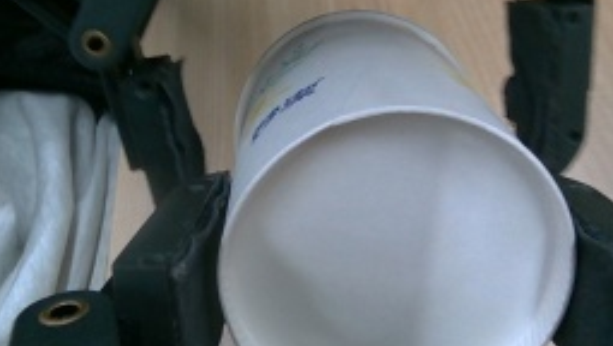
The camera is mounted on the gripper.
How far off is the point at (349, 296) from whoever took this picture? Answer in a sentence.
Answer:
I'd say 7.7 cm.
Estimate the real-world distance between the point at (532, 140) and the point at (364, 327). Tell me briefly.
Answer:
roughly 7.6 cm
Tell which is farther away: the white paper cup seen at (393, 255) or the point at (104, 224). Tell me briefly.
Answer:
Probably the point at (104, 224).
